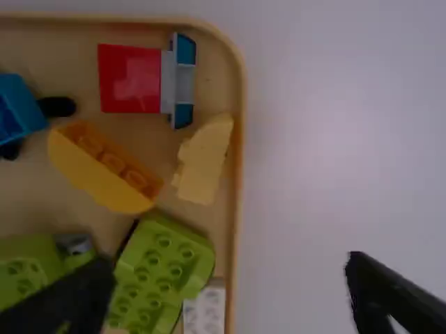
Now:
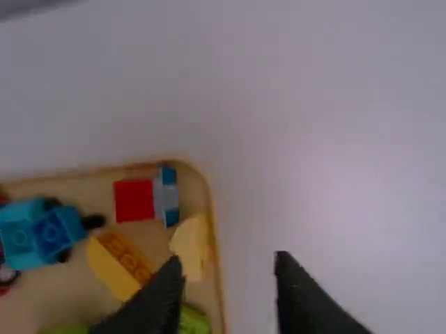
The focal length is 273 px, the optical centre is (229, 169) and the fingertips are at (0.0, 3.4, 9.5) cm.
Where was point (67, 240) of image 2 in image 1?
[17, 127]
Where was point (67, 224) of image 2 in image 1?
[14, 103]
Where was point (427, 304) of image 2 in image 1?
out of view
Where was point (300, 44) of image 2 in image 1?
out of view
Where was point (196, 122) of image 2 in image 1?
out of view
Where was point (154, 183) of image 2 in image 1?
[163, 57]
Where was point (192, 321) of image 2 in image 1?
[198, 247]
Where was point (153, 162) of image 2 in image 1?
[157, 24]
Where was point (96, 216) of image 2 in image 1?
[64, 98]
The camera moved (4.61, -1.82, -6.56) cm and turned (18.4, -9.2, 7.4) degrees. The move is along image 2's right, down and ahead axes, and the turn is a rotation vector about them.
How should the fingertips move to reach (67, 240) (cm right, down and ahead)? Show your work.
Match in image 1: (17, 127)
Lens distortion: small
Corrected for the turn = (17, 127) rotated by (-18.4, 9.2, -7.4) degrees = (79, 238)
Disparity in x = 79 - 67 = 12 px
Pixels from centre = 79 - 229 = -150 px
Depth = (focal length · move right - pixels from centre · move ahead) / disparity = (273 · 4.61 - (-150) · (-6.56)) / 12 = (1258.53 - 984) / 12 = 274.53 / 12 = 22.9 cm
Right of the camera ≈ -13.7 cm
Down from the camera ≈ 6.0 cm
Offset = (right, down, depth) - fingertips = (-13.7, 6.0, 22.9) - (0.0, 3.4, 9.5) = (-13.7, 2.6, 13.4) cm
Between the fingers? no
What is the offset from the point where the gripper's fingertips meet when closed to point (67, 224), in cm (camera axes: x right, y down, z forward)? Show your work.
Match in image 1: (14, 103)
Lens distortion: small
Corrected for the turn = (14, 103) rotated by (-18.4, 9.2, -7.4) degrees = (79, 216)
Disparity in x = 79 - 67 = 12 px
Pixels from centre = 79 - 229 = -150 px
Depth = (focal length · move right - pixels from centre · move ahead) / disparity = (273 · 4.61 - (-150) · (-6.56)) / 12 = (1258.53 - 984) / 12 = 274.53 / 12 = 22.9 cm
Right of the camera = (x - centre x) · depth / focal length = (67 - 229) · 22.9 / 273 = -13.6 cm
Down from the camera = (y - centre y) · depth / focal length = (224 - 169) · 22.9 / 273 = 4.6 cm
Offset = (right, down, depth) - fingertips = (-13.6, 4.6, 22.9) - (0.0, 3.4, 9.5) = (-13.6, 1.2, 13.4) cm
Between the fingers? no
